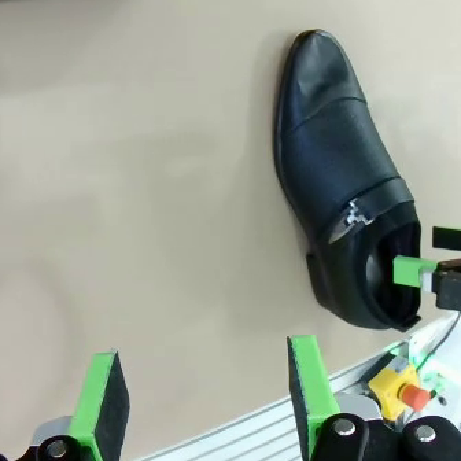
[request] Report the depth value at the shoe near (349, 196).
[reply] 39.8 cm.
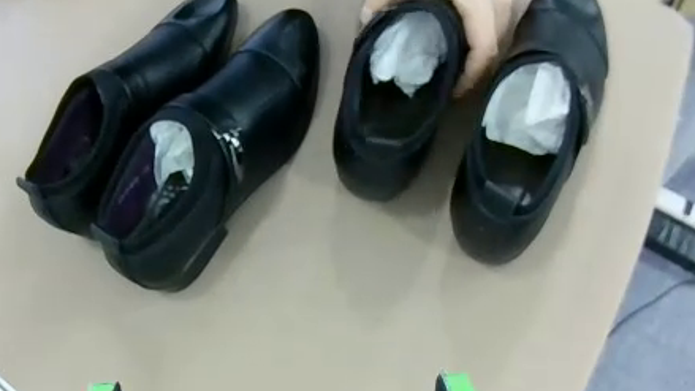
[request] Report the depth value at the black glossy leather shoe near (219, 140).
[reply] 40.7 cm.
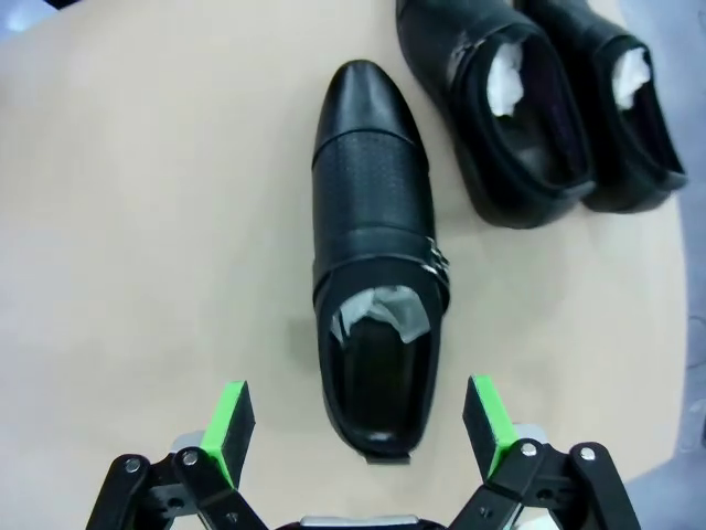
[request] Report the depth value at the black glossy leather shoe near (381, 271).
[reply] 20.6 cm.
